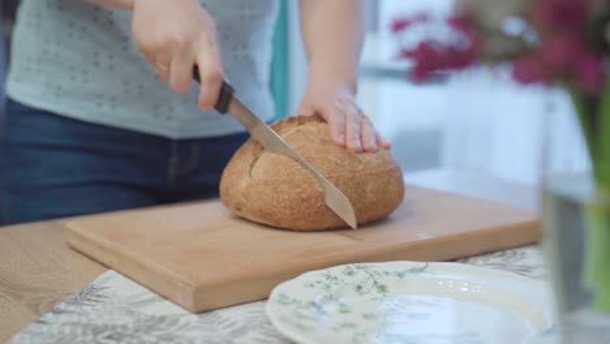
whats closer to the camera the crusty bread or the spot at x=572, y=56
spot at x=572, y=56
what is distance of the bread knife to the camera
(Unit: meters) Just the number.
1.6
what depth is the wooden cutting board at pixel x=273, y=257 at
(Unit: meters) Just the number.
1.4
What's the depth to the spot at x=299, y=189 in meters? Just the number.
1.5
Estimate the distance that separates the wooden cutting board at pixel x=273, y=257 and the spot at x=502, y=248. (Unit: meters) Just the number.
0.3
